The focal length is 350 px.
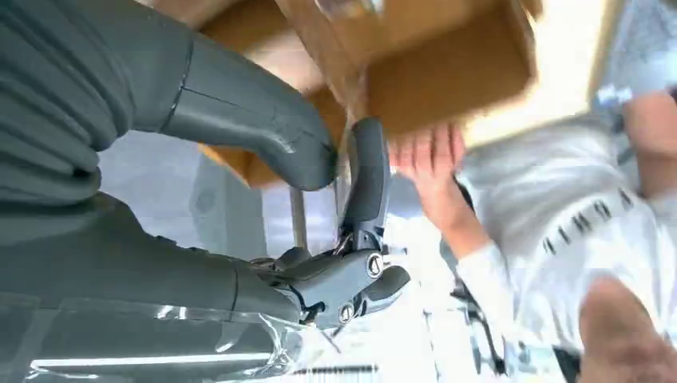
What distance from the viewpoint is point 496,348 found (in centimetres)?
171.5

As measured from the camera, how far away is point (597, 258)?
2.086 feet

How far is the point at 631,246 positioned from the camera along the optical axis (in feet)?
2.08

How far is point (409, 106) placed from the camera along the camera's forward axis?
0.22 metres

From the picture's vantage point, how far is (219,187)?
1.26 m

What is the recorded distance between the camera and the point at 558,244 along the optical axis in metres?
0.68

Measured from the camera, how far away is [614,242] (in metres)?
0.64

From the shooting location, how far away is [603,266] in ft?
2.07
